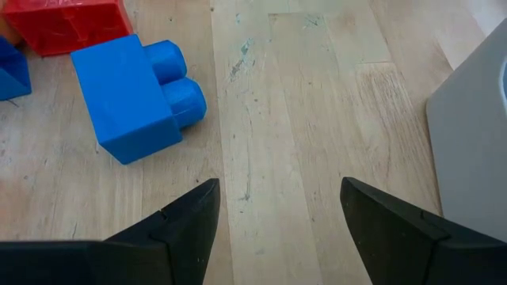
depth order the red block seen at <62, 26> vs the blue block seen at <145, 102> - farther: red block
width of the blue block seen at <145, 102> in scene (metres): 0.055
